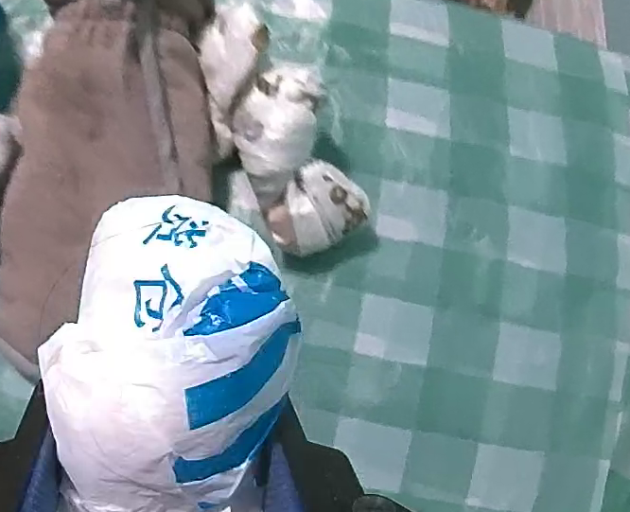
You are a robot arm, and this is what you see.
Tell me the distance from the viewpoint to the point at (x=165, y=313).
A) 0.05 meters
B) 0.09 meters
B) 0.09 meters

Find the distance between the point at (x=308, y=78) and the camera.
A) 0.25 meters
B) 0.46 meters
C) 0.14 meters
A) 0.25 meters

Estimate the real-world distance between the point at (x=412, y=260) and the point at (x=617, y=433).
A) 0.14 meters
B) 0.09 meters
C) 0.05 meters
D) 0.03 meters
A) 0.14 meters

